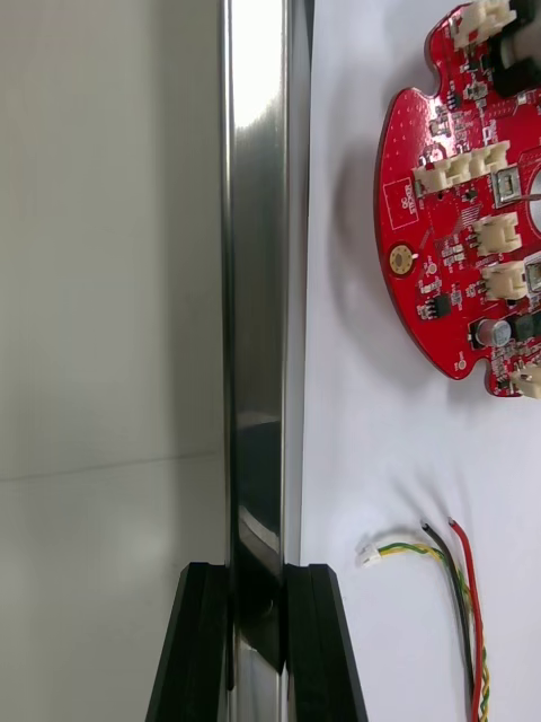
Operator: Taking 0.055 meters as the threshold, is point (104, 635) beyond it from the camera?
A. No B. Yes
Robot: B. Yes
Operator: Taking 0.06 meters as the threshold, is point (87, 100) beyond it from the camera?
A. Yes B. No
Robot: A. Yes
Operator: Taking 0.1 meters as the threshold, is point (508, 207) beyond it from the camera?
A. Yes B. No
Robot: A. Yes
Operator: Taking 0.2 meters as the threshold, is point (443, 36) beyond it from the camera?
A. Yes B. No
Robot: B. No
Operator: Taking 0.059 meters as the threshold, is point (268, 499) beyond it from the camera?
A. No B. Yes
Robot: B. Yes
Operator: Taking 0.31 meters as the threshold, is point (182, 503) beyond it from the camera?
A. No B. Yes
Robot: A. No
